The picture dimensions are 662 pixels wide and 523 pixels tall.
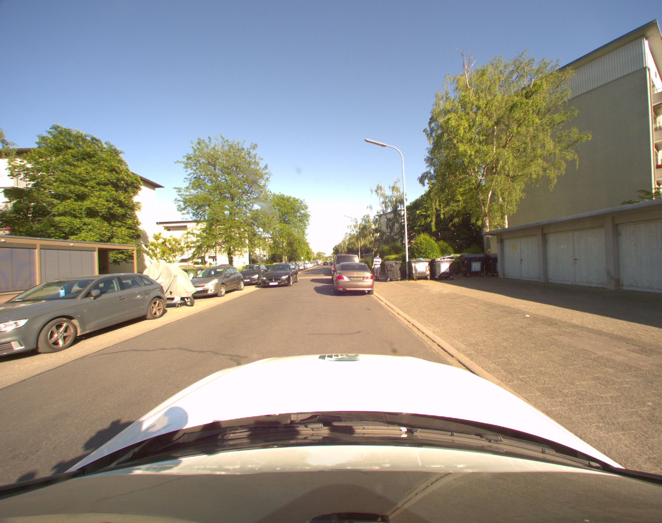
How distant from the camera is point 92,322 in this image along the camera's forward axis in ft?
17.9

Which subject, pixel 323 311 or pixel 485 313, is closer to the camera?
pixel 485 313

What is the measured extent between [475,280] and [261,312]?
1174 cm

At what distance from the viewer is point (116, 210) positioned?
22.2 meters

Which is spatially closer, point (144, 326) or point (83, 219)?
point (144, 326)

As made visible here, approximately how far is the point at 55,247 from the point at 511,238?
25.2 metres

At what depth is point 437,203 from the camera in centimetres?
1798

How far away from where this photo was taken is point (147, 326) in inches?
252

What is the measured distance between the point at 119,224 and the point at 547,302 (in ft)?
101

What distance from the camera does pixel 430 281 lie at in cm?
1443

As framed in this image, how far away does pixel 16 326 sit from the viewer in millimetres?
4255

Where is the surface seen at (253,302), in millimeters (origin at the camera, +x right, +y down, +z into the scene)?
(-3164, 1608, 9581)

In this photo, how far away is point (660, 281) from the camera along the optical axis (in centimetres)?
760

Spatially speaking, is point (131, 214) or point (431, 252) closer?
point (431, 252)

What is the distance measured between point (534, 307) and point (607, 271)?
521 cm

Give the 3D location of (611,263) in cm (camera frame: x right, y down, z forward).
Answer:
(973, 11, 874)

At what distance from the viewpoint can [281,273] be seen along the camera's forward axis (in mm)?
15658

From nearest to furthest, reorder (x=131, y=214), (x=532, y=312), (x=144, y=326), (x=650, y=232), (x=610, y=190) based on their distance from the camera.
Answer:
(x=532, y=312) < (x=144, y=326) < (x=650, y=232) < (x=610, y=190) < (x=131, y=214)

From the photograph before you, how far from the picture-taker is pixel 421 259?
15.1 meters

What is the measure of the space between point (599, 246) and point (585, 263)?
0.86 m

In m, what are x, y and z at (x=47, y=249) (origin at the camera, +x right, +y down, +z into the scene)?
(-15.41, -0.58, 13.26)

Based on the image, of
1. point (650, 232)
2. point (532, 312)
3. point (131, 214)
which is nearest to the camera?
point (532, 312)

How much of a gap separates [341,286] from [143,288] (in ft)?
21.8
